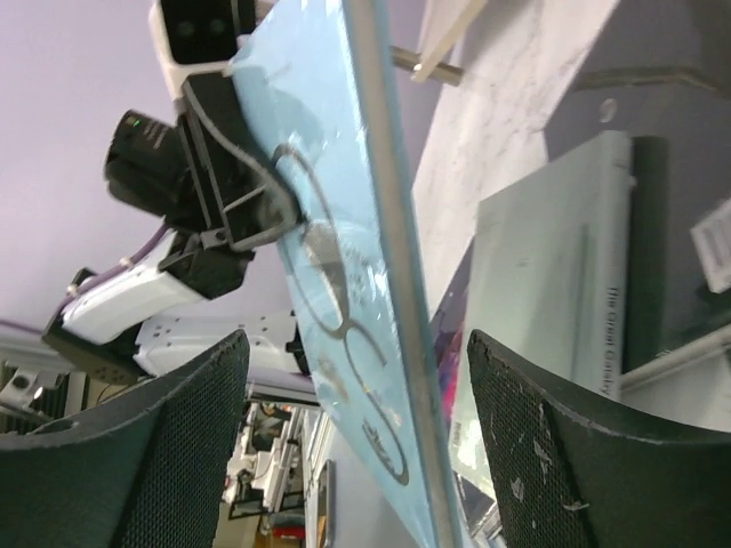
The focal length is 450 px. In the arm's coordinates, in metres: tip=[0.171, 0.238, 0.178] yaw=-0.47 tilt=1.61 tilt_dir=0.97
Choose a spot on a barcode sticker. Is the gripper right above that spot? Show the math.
Barcode sticker: at (712, 233)
Where the gripper would land: (371, 340)
Error right in the image: about 0.053 m
Error up in the image: about 0.046 m
Image right, in the arm's axes = (cos(yaw), sin(yaw)) = (cos(-0.47), sin(-0.47)) = (0.892, -0.453)
Image up, in the arm's axes = (-sin(yaw), cos(yaw)) = (0.453, 0.892)
Move = error right * image right + error up * image up = 0.053 * (0.892, -0.453) + 0.046 * (0.453, 0.892) = (0.068, 0.017) m
Target = tip + move = (0.171, 0.238) + (0.068, 0.017) = (0.239, 0.255) m
Length of the move = sqrt(0.068^2 + 0.017^2) = 0.070 m
Lined up (within 0.02 m)? 0.070 >= 0.02, so no
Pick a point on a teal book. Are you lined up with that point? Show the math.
Teal book: at (546, 291)
Where the gripper would land: (371, 340)
Error right in the image: about -0.029 m (measured in the arm's xy plane; from this camera angle, the point appears right of the landing spot)
Error up in the image: about 0.090 m
Image right, in the arm's axes = (cos(yaw), sin(yaw)) = (cos(-0.47), sin(-0.47)) = (0.892, -0.453)
Image up, in the arm's axes = (-sin(yaw), cos(yaw)) = (0.453, 0.892)
Move = error right * image right + error up * image up = -0.029 * (0.892, -0.453) + 0.090 * (0.453, 0.892) = (0.015, 0.093) m
Target = tip + move = (0.171, 0.238) + (0.015, 0.093) = (0.186, 0.331) m
Length of the move = sqrt(0.015^2 + 0.093^2) = 0.094 m
Lined up (within 0.02 m)? 0.094 >= 0.02, so no
